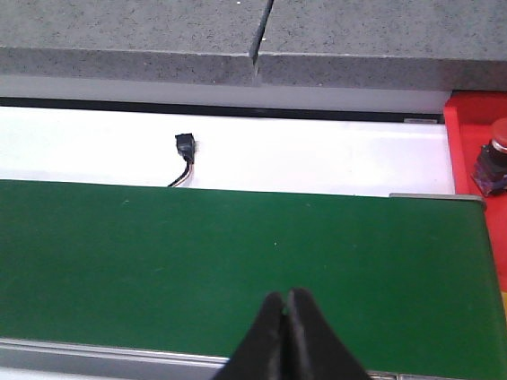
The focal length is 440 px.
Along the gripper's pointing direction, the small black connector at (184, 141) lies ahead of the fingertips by 41.3 centimeters.
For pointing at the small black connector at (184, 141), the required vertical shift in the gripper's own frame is down.
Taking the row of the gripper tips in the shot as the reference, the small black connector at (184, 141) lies above it.
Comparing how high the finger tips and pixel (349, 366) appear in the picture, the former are higher.
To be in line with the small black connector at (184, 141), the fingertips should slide 12.3 centimeters left.
